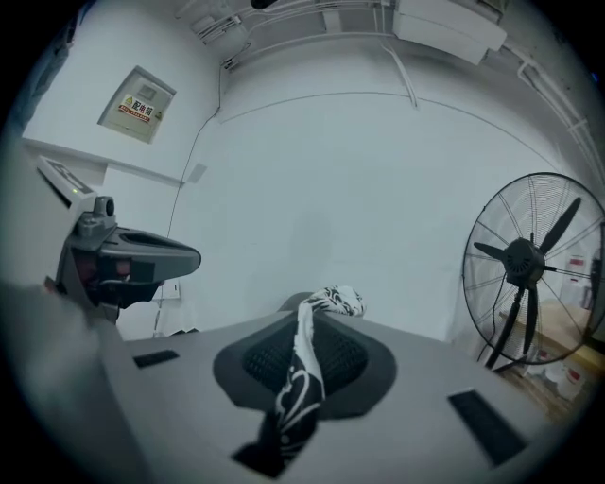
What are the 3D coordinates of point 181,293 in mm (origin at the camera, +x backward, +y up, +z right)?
(-1016, -472, -1123)

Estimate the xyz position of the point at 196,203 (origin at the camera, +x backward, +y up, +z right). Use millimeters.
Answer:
(-1057, 334, -964)

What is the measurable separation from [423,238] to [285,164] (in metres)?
0.894

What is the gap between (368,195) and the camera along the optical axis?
0.695 meters

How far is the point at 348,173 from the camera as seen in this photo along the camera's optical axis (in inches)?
28.31

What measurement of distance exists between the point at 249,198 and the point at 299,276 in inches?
23.78

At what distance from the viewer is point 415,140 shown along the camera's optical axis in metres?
0.599

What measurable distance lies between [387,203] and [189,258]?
2.614 ft

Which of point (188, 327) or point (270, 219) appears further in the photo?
point (188, 327)

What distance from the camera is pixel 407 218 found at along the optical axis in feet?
2.099

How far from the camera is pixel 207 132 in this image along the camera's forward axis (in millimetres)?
977

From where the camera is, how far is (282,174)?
82.7 cm

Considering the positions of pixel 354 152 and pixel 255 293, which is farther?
pixel 255 293

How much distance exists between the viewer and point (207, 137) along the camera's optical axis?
98.8cm

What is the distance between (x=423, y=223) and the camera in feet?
2.015

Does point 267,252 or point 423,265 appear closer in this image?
point 423,265

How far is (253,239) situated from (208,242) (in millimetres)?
456
